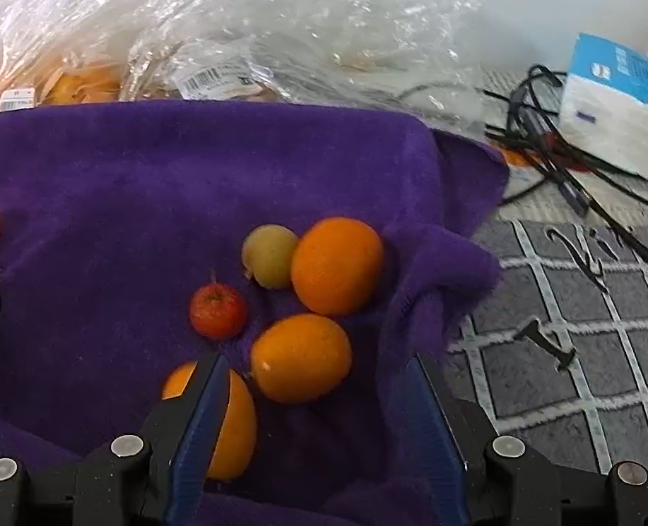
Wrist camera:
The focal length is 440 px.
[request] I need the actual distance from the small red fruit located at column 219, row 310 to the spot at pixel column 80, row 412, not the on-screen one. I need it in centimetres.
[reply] 7.4 centimetres.
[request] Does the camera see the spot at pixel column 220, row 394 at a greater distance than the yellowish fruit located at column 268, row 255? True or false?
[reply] False.
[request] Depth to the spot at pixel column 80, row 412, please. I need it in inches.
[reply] 5.9 inches.
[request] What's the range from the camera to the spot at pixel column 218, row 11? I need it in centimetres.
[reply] 27.1 centimetres.
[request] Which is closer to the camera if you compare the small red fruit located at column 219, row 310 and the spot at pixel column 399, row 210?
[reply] The small red fruit located at column 219, row 310.
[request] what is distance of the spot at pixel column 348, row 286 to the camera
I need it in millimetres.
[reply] 161 millimetres.
